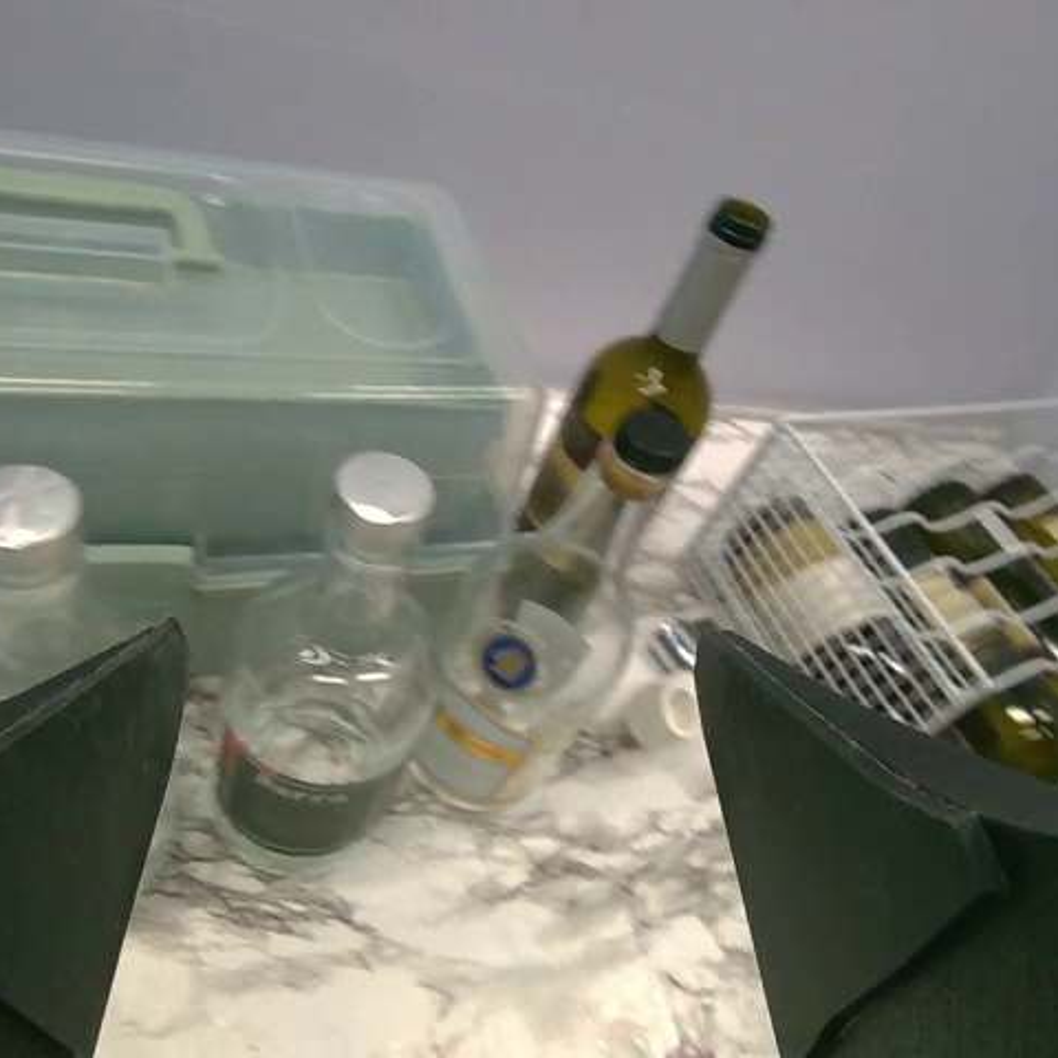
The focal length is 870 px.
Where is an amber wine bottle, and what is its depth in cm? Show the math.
Pixel: (644, 369)
Opposite edges: (604, 350), (710, 399)
Span in the image = √((710 - 604)² + (399 - 350)²) = 117 px
Physical span ≈ 6.2 cm
Depth = focal length · physical span / span in the image = 870 · 6.2 / 117 = 46.1 cm
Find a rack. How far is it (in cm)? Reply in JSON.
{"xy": [807, 457], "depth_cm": 53.0}
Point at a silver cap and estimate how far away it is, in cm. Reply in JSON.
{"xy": [18, 534], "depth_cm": 23.8}
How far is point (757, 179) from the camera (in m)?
0.645
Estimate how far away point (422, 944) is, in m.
0.427
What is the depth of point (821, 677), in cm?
55.8
